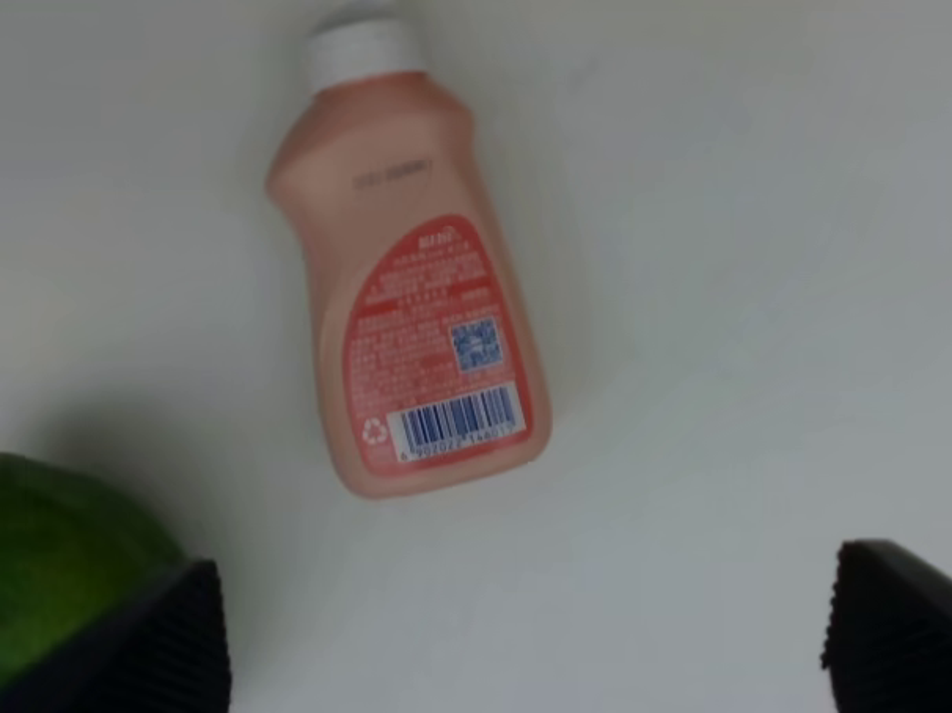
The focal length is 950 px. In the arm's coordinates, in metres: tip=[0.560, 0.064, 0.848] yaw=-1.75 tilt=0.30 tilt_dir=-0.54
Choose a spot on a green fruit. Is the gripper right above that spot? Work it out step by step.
Green fruit: pixel (79, 547)
Where the gripper would land: (479, 426)
Error right in the picture: about -0.082 m
Error up in the picture: about -0.019 m
Picture right, in the arm's axes = (cos(yaw), sin(yaw)) = (cos(-1.75), sin(-1.75)) = (-0.178, -0.984)
Picture up, in the arm's axes = (-sin(yaw), cos(yaw)) = (0.984, -0.178)
Move = error right * picture right + error up * picture up = -0.082 * (-0.178, -0.984) + (-0.019) * (0.984, -0.178) = (-0.004, 0.084) m
Target = tip + move = (0.560, 0.064) + (-0.004, 0.084) = (0.556, 0.148) m
Distance to move = sqrt((-0.004)^2 + 0.084^2) = 0.084 m
Lined up (within 0.02 m)? 0.084 >= 0.02, so no
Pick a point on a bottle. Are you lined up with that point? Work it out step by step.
Bottle: pixel (431, 379)
Where the gripper would land: (479, 426)
Error right in the picture: about -0.010 m
Error up in the picture: about 0.011 m
Picture right, in the arm's axes = (cos(yaw), sin(yaw)) = (cos(-1.75), sin(-1.75)) = (-0.178, -0.984)
Picture up, in the arm's axes = (-sin(yaw), cos(yaw)) = (0.984, -0.178)
Move = error right * picture right + error up * picture up = -0.010 * (-0.178, -0.984) + 0.011 * (0.984, -0.178) = (0.013, 0.008) m
Target = tip + move = (0.560, 0.064) + (0.013, 0.008) = (0.573, 0.072) m
Distance to move = sqrt(0.013^2 + 0.008^2) = 0.015 m
Lined up (within 0.02 m)? 0.015 < 0.02, so yes
